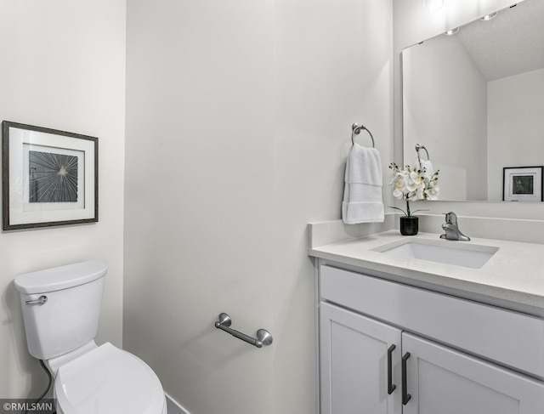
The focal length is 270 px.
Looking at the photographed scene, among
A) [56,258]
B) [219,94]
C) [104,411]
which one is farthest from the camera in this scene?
[56,258]

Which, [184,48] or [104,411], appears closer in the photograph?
[104,411]

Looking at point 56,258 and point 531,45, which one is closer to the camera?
point 531,45

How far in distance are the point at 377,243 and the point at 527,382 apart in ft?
2.12

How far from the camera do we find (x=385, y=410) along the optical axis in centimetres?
89

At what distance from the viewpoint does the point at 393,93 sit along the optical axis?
162cm

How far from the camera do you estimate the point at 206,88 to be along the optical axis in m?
1.19

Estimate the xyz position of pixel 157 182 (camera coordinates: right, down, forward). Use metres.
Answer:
(-0.62, -0.13, 1.47)

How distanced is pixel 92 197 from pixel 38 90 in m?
0.57

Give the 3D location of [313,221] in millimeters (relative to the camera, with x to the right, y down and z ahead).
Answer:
(169, 59, 1111)

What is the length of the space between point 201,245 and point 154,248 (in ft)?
1.43

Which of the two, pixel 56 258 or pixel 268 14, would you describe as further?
pixel 56 258

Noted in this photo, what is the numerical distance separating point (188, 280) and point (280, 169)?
731 millimetres

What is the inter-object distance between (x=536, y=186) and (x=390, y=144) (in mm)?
684

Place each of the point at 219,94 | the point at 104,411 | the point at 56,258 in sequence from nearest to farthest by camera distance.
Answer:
the point at 104,411, the point at 219,94, the point at 56,258

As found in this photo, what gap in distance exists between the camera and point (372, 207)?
1258 millimetres

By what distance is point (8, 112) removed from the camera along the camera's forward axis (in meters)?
1.23

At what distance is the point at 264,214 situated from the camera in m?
0.98

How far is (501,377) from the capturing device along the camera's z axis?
0.67m

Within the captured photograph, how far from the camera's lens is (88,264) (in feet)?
4.60

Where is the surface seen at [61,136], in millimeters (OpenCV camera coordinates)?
(-1077, -361, 1391)

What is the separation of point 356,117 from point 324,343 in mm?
1027

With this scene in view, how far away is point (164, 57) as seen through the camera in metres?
1.42
